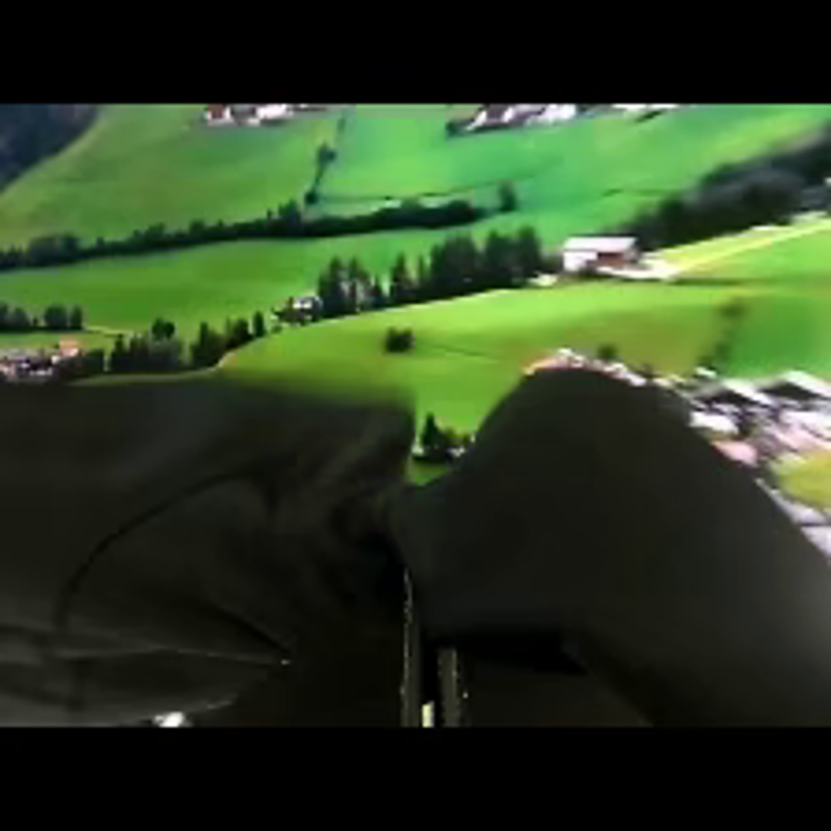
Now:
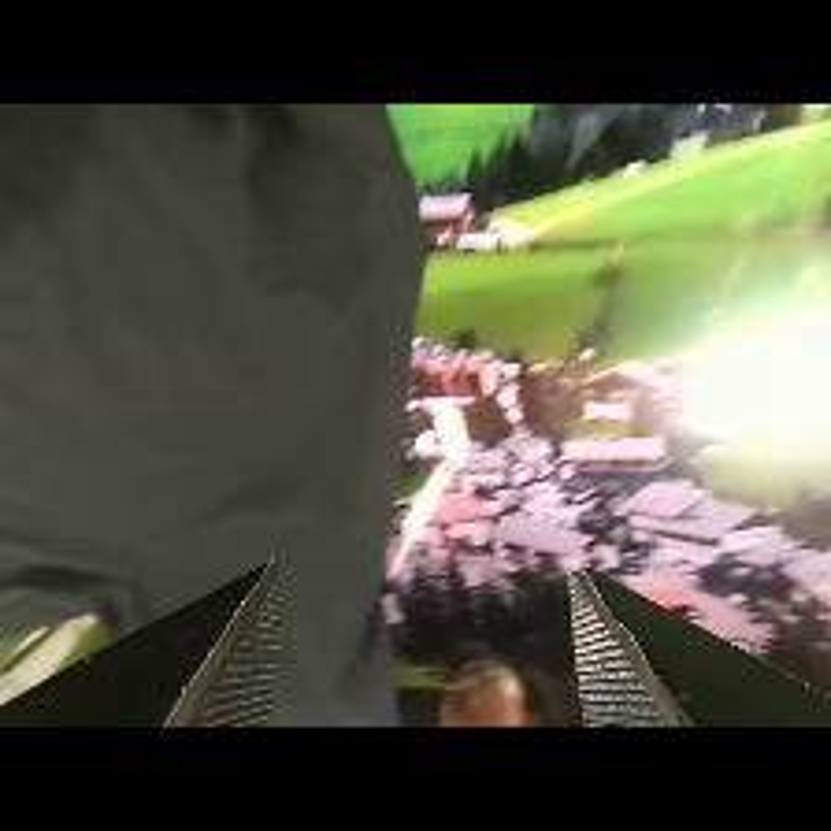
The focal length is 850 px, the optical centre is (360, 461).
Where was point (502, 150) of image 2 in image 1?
[670, 216]
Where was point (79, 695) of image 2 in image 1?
on the gripper
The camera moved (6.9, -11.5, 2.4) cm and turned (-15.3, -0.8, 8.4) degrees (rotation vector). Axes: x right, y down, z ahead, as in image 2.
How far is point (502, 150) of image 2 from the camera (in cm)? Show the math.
Match in image 1: (670, 216)
Lens distortion: small
Without the rotation = (670, 216) rotated by (15.3, 0.8, -8.4) degrees = (663, -112)
Parallax in y = -112 - 150 = -262 px
Pixels from centre = -112 - 461 = -573 px
Depth = (focal length * move down - pixels from centre * move ahead) / parallax = (850 * (-11.5) - (-573) * 2.4) / (-262) = (-9775 - (-1375.2)) / (-262) = -8399.8 / (-262) = 32.1 cm
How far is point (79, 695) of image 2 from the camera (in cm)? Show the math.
Match in image 1: it moves with the camera, so can't triangulate
Depth by eye ~ 10.6 cm
